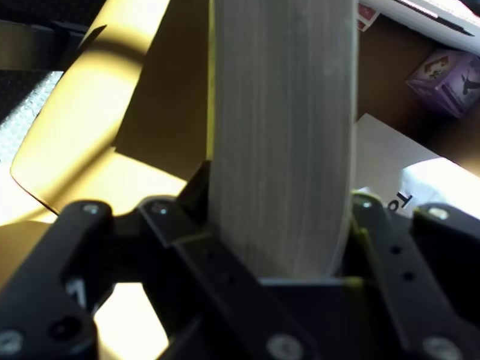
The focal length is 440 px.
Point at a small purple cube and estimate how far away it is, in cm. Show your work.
Pixel: (453, 81)
Opposite edges: (428, 57), (474, 103)
Apparent span = √((474 − 428)² + (103 − 57)²) = 65 px
Real span ≈ 8.2 cm
Distance from the camera = focal length × real span ÷ apparent span = 440 × 8.2 ÷ 65 = 55.5 cm
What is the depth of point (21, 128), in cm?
130.7
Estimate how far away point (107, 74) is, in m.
0.70
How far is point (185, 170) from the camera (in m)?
0.68
